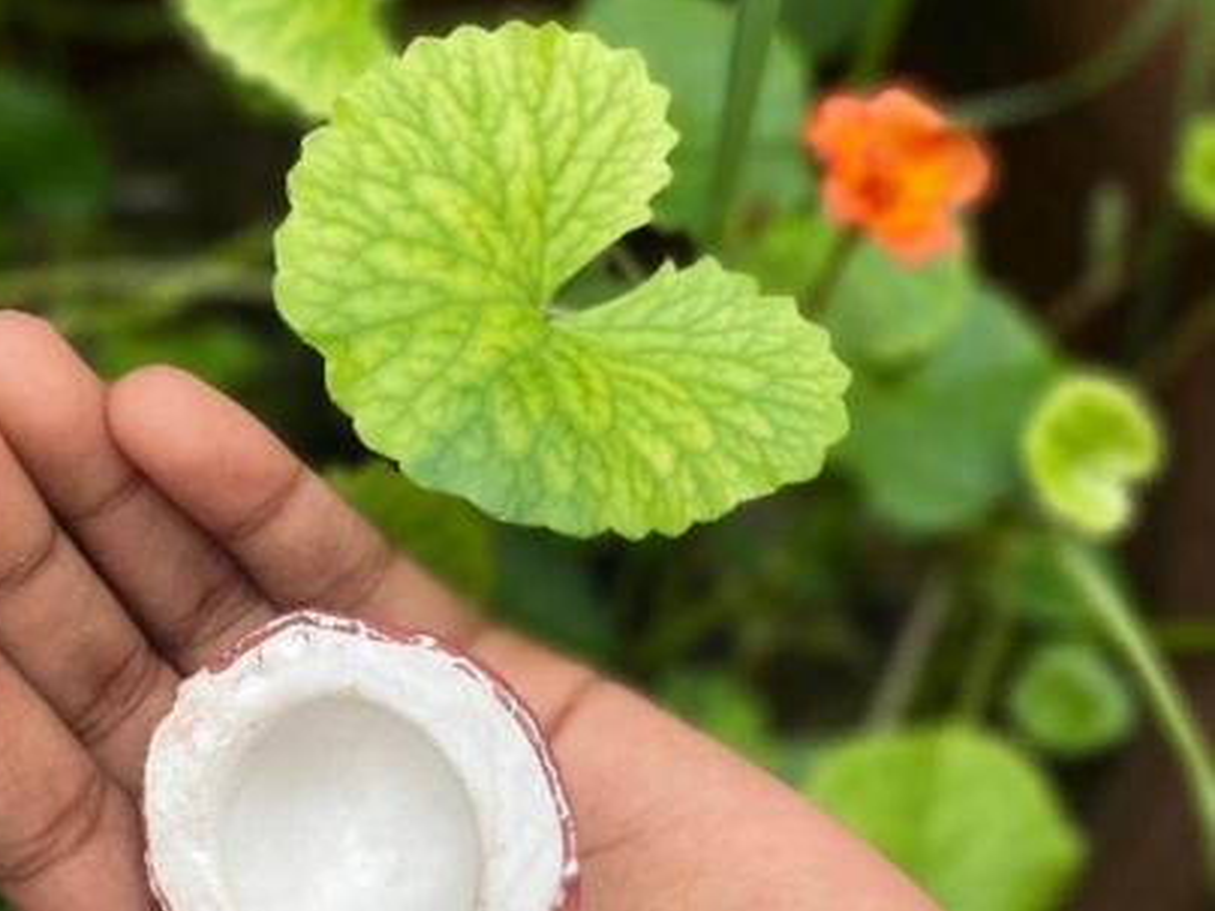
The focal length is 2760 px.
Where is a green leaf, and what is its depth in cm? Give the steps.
Pixel: (488, 272)
Opposite edges: (338, 109), (759, 494)
Size in the image = sqrt((759 - 338)^2 + (494 - 109)^2) = 570 px
Real size ≈ 6.6 cm
Depth = focal length * real size / size in the image = 2760 * 6.6 / 570 = 32.0 cm
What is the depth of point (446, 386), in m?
0.315
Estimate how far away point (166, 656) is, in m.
0.351
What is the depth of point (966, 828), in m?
0.420
